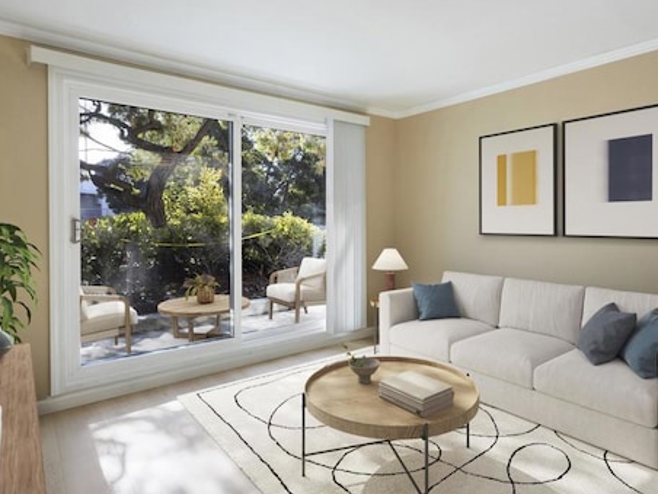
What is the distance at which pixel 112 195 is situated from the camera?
367 centimetres

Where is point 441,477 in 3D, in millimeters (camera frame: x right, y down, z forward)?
(582, 1166, 2343)

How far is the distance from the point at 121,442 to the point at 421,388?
188 cm

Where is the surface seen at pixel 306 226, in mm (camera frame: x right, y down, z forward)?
(-215, -216, 4715)

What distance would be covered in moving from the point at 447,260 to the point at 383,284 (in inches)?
34.7

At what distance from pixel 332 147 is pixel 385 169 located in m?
0.80

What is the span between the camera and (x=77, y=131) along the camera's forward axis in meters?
3.46

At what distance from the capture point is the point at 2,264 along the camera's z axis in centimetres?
253

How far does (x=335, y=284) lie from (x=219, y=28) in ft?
8.77

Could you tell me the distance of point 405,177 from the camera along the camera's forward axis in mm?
5134

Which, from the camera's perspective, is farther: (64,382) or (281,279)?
(281,279)

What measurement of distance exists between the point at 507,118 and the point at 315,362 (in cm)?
285

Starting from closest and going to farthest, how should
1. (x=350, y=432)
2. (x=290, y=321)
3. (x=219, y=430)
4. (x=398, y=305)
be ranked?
(x=350, y=432), (x=219, y=430), (x=398, y=305), (x=290, y=321)

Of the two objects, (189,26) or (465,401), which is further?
(189,26)

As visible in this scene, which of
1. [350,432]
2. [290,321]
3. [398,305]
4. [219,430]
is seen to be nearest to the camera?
[350,432]

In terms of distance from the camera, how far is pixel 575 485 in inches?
86.3

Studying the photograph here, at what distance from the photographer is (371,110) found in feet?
16.5

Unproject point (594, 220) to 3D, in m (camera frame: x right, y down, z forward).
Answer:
(2.08, -0.20, 3.38)

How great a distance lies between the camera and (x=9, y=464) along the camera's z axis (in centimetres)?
120

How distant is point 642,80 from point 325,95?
278cm

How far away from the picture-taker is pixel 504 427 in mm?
2826

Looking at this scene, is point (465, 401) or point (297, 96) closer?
point (465, 401)

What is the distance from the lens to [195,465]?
2614 mm
